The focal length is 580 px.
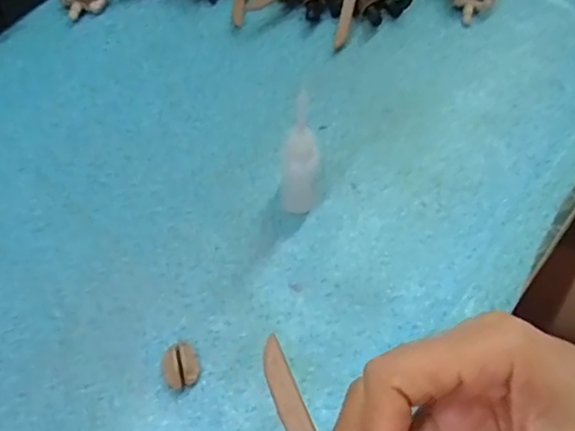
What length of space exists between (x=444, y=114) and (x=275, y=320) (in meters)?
0.19

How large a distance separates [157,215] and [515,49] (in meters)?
0.28

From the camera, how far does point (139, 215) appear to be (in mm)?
368

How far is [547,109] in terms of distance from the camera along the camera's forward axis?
410 mm

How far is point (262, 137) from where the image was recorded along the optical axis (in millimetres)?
398

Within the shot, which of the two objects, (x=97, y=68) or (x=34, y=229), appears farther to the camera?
(x=97, y=68)

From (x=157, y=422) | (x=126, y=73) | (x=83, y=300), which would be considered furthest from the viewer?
(x=126, y=73)

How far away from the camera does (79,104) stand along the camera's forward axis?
40.7 centimetres

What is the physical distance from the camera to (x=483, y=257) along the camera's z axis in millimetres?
359

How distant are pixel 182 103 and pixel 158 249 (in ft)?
0.37

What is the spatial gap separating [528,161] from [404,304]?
0.14 metres

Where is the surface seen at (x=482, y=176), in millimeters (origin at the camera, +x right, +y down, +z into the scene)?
(128, -26, 383)

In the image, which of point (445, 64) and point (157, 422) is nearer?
point (157, 422)

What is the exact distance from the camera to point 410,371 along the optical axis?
17.7cm

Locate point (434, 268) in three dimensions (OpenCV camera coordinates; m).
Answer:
(0.089, 0.032, 0.355)

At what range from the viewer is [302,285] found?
34.9 centimetres

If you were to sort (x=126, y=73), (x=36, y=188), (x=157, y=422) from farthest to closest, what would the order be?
1. (x=126, y=73)
2. (x=36, y=188)
3. (x=157, y=422)

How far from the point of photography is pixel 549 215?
14.81 inches

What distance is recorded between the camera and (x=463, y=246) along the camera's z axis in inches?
14.27

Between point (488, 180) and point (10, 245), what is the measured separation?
30.6 centimetres

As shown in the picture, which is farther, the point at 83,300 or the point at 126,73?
the point at 126,73

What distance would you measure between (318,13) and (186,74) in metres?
0.11

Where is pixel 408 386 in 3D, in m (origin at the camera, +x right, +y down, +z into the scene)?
(0.036, 0.052, 0.176)
